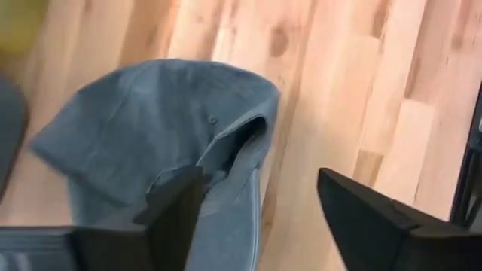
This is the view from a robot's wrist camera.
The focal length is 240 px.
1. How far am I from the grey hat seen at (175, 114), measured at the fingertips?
approx. 14.5 cm
